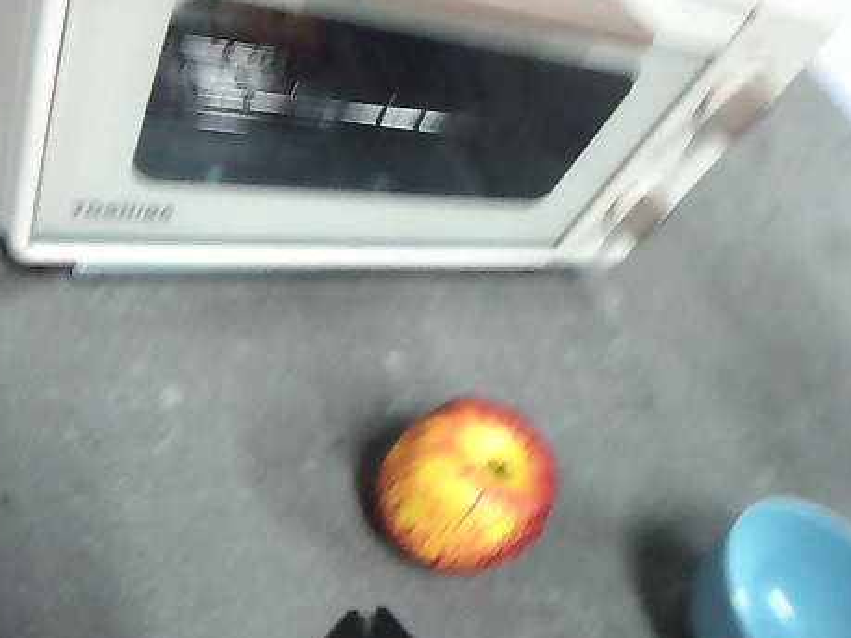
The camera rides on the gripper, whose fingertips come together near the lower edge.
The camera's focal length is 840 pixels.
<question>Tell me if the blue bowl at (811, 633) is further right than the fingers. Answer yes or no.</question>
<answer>Yes</answer>
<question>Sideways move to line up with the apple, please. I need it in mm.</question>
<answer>Seen from the wrist camera, the apple is offset from the fingertips by 40 millimetres to the right.</answer>
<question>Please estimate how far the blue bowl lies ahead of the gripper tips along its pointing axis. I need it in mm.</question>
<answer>In the pointing direction, the distance still to close between the jaws and the blue bowl is 273 millimetres.</answer>
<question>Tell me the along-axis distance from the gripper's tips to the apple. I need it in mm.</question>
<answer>The remaining forward travel before the fingers are even with the apple is 212 millimetres.</answer>
